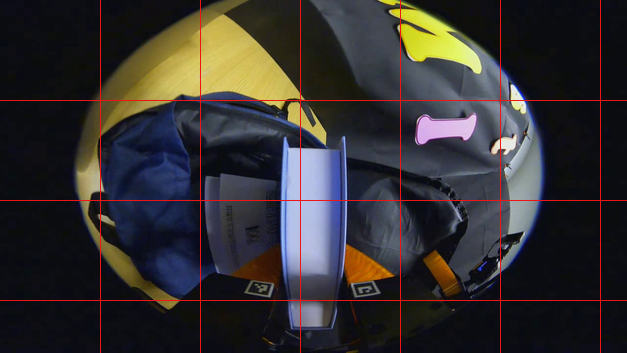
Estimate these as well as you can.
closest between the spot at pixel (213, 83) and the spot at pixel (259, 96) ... The spot at pixel (213, 83)
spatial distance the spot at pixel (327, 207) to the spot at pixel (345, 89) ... 16 inches
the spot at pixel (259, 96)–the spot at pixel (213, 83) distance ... 5 inches
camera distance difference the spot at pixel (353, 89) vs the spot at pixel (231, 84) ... 6 inches
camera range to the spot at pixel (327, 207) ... 4 inches
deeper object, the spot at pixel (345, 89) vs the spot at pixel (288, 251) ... The spot at pixel (345, 89)
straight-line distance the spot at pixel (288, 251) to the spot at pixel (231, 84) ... 11 inches
